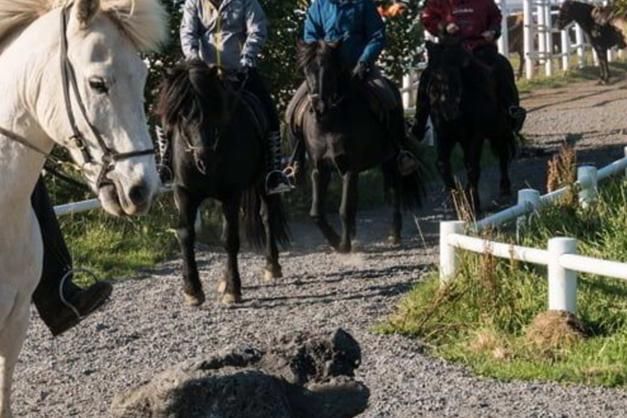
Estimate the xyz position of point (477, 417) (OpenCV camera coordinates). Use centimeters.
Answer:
(90, 115, 909)

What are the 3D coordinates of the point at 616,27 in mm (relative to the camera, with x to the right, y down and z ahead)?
(6156, -3714, 33592)

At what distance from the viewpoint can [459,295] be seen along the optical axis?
12.0m

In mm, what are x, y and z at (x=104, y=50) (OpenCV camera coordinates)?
(-790, -600, 6054)

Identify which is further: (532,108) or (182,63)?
(532,108)

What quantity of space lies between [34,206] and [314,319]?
563 centimetres

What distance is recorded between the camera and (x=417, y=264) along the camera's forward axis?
14.5 metres

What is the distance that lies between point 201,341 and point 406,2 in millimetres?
9601

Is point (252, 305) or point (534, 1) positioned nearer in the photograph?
point (252, 305)

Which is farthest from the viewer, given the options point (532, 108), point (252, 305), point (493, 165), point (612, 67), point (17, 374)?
point (612, 67)

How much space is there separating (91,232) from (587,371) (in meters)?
7.47

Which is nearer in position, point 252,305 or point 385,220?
point 252,305

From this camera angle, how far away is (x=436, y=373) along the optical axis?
1043 centimetres

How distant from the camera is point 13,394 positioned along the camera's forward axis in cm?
1019

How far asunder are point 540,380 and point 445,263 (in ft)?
7.94

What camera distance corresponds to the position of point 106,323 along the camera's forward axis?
1293 centimetres

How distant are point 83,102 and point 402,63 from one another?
14.8 metres

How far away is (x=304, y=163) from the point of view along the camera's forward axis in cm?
1609

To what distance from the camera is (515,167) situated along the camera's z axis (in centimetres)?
2080

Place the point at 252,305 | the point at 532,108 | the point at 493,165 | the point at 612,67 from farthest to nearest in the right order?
1. the point at 612,67
2. the point at 532,108
3. the point at 493,165
4. the point at 252,305

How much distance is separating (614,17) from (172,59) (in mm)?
7792

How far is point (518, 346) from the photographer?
10.9 metres

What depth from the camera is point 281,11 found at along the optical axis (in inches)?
743
